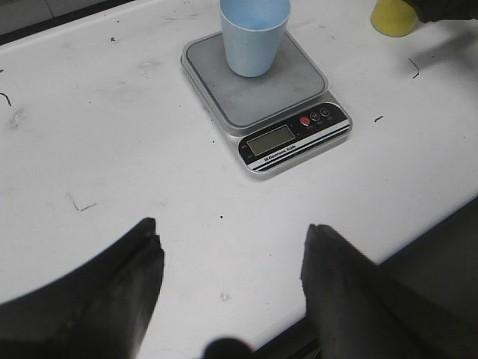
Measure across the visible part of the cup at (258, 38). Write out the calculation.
Physical size ≈ 6.4 cm
Opposite edges: (222, 38), (281, 38)
Size in the image = 281 - 222 = 59 px
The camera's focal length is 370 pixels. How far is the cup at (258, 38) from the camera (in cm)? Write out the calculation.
Depth = focal length * physical size / size in the image = 370 * 6.4 / 59 = 40.1 cm
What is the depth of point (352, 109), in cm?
47.5
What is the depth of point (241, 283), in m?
0.363
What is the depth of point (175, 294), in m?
0.356
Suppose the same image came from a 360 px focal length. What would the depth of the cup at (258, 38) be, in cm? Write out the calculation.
Depth = focal length * physical size / size in the image = 360 * 6.4 / 59 = 39.1 cm
